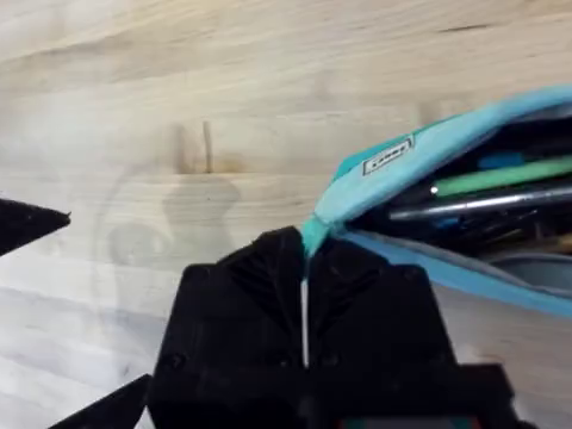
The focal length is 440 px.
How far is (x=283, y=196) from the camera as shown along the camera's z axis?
0.35 meters

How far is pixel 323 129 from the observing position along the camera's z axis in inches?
12.90

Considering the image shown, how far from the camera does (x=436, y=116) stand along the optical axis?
0.29 metres

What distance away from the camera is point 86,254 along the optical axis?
474 millimetres

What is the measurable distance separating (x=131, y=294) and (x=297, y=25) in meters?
0.30

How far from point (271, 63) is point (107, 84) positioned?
0.633 ft

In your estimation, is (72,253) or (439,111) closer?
(439,111)

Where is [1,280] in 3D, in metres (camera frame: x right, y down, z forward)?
(-0.355, 0.083, 0.557)

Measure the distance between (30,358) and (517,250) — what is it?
55.1 cm

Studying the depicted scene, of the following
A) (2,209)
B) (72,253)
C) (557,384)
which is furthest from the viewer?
(72,253)

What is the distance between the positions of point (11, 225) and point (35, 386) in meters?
0.40

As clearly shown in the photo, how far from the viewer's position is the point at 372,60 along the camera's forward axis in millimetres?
306

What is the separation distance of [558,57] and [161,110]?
1.045 ft

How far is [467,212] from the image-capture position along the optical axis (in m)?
0.23

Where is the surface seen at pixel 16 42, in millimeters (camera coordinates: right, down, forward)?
(-315, -202, 517)

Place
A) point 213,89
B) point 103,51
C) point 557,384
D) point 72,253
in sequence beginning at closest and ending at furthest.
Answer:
point 557,384
point 213,89
point 103,51
point 72,253

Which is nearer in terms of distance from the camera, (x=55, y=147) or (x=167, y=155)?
(x=167, y=155)

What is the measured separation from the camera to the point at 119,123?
43.8cm

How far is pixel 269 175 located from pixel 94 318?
0.27m

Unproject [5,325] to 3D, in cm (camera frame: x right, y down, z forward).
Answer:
(-35.1, 14.0, 56.0)

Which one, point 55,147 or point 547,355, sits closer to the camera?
point 547,355

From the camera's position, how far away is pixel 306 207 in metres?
0.34

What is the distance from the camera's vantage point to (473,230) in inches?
9.43
